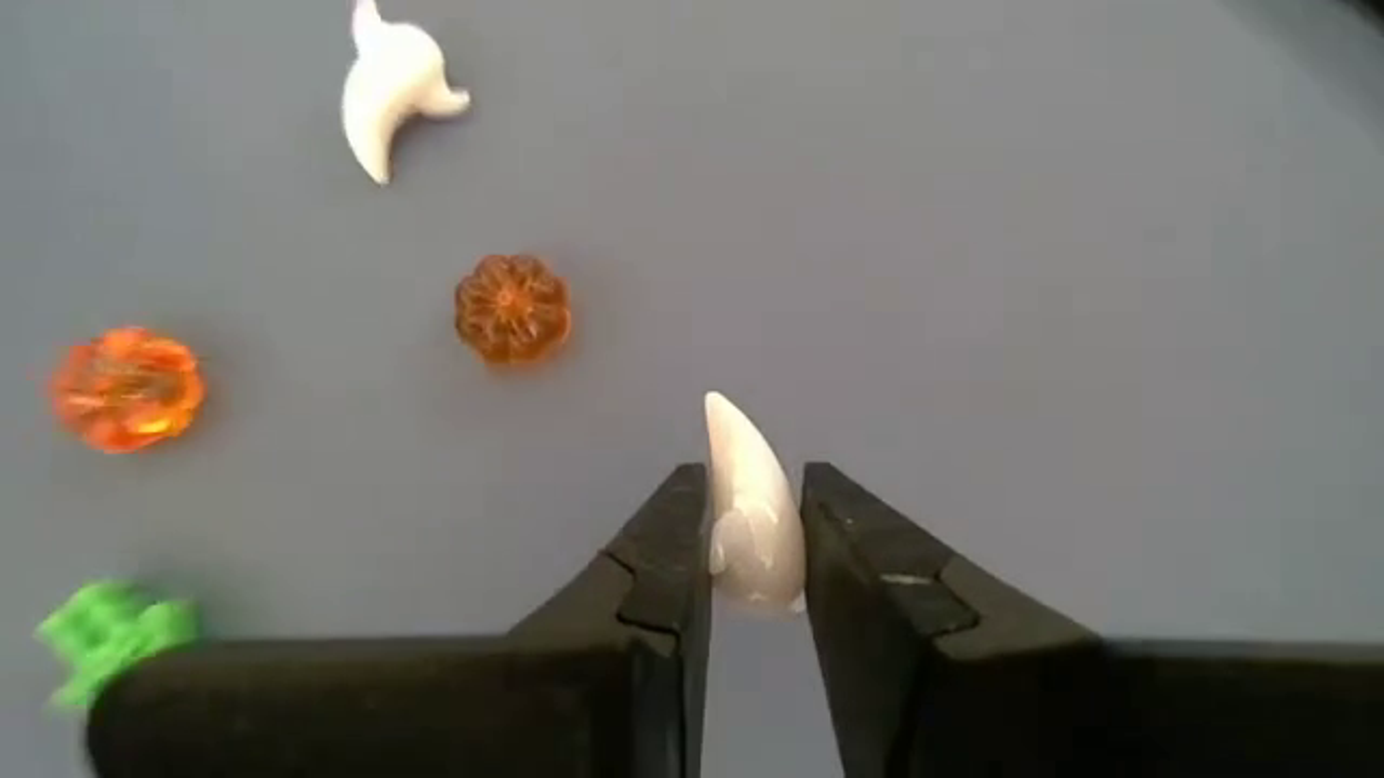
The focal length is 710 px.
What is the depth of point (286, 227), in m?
0.147
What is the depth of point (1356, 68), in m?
0.173
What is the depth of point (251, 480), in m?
0.139
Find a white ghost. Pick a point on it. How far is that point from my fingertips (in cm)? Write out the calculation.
Where the fingertips would meet: at (751, 509), depth ≈ 10.9 cm
White ghost: at (396, 87), depth ≈ 14.4 cm
Ahead = object depth − fingertip depth = 14.4 − 10.9 = 3.5 cm
Right of the fingertips ≈ -6.9 cm
Down from the fingertips ≈ -8.1 cm
Total distance = √(ahead² + right² + down²) = √(3.5² + (-6.9)² + (-8.1)²) = 11.2 cm
